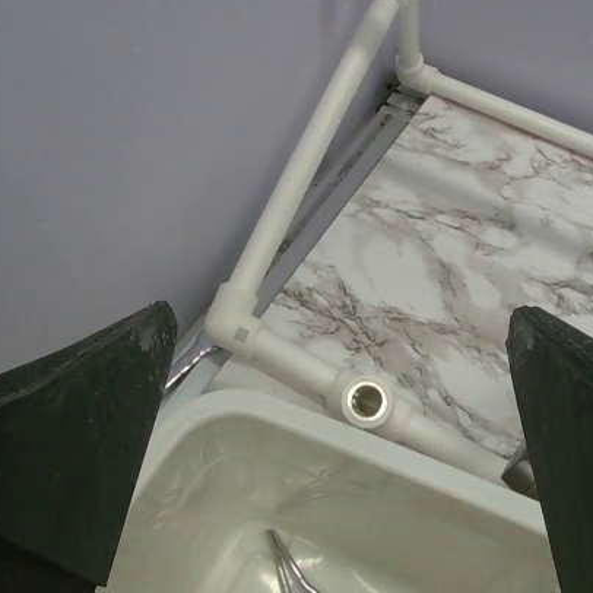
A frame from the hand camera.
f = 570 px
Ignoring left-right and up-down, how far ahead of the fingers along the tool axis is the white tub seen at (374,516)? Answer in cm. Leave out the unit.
1.1

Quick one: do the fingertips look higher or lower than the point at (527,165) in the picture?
lower

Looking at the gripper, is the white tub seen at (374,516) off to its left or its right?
right

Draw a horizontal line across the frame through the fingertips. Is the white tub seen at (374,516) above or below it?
below

